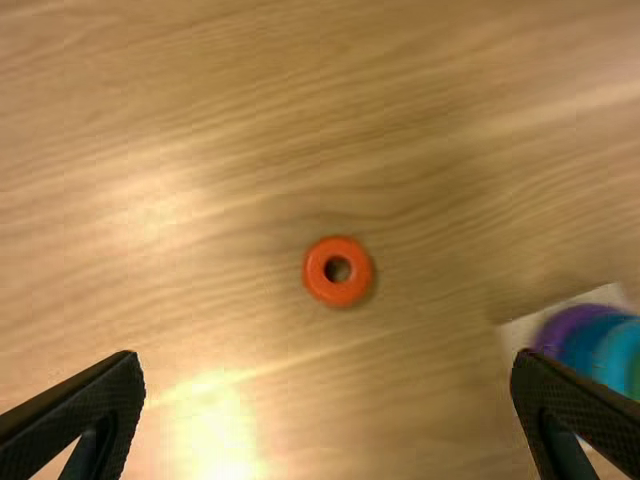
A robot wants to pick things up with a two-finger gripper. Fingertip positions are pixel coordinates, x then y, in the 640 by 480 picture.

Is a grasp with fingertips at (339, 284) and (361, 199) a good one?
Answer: No

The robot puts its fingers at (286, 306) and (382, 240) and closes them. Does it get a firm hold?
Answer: Yes

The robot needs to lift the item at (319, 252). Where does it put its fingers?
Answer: [[306, 231], [365, 313]]

